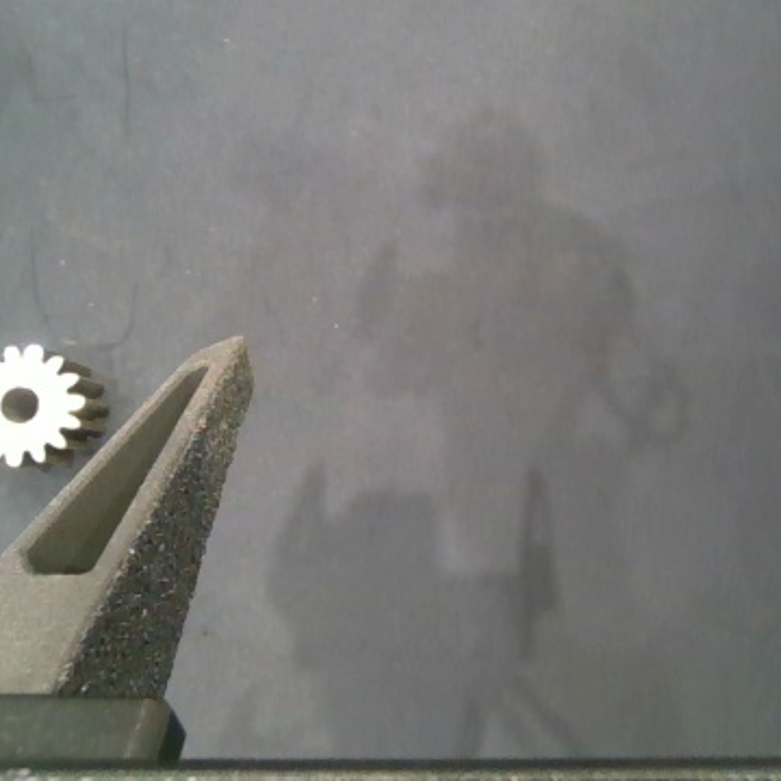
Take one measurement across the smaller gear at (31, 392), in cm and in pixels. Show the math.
True size ≈ 5.0 cm
Opposite edges: (31, 346), (31, 463)
Size in pixels = 463 − 346 = 117 px
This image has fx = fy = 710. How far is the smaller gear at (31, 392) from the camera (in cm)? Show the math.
Depth = focal length × true size / size in pixels = 710 × 5.0 / 117 = 30.3 cm
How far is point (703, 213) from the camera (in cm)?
36.8
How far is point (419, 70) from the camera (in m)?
0.36
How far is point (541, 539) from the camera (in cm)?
33.9
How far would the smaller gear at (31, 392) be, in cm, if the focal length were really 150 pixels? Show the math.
Depth = focal length × true size / size in pixels = 150 × 5.0 / 117 = 6.4 cm
